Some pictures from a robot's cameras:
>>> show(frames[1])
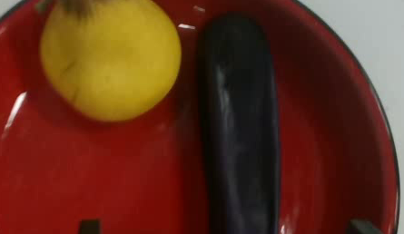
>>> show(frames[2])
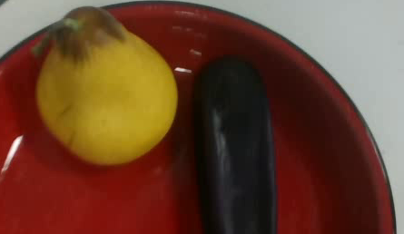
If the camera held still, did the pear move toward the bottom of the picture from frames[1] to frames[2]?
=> yes
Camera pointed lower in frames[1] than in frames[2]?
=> yes
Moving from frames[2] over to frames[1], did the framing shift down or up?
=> down
